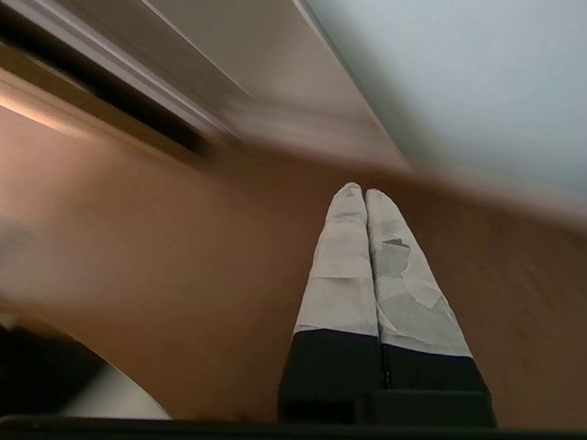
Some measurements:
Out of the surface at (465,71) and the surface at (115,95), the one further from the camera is the surface at (115,95).
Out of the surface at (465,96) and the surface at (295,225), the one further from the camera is the surface at (295,225).
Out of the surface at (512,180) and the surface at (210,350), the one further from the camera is the surface at (210,350).
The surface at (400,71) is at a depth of 17 inches.
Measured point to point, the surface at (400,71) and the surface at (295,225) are 23 inches apart.
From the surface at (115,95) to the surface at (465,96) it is 33 inches.
